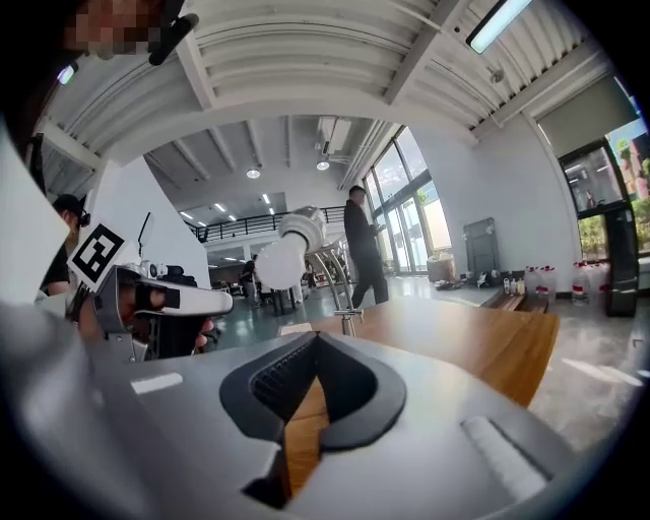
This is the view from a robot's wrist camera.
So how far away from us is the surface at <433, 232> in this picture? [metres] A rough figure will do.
3.6 meters

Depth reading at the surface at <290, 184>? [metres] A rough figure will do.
7.5 meters

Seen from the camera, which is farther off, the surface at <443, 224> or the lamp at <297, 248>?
The surface at <443, 224>

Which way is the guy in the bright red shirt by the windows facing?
The person by the windows is wearing dark clothes, not a bright red shirt, and is facing right.

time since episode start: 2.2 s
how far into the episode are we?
We're 2.2 s into the episode.

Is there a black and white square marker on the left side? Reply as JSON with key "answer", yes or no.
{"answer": "yes"}

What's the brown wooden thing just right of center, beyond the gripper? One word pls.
Table

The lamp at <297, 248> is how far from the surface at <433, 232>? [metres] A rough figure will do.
4.7 meters

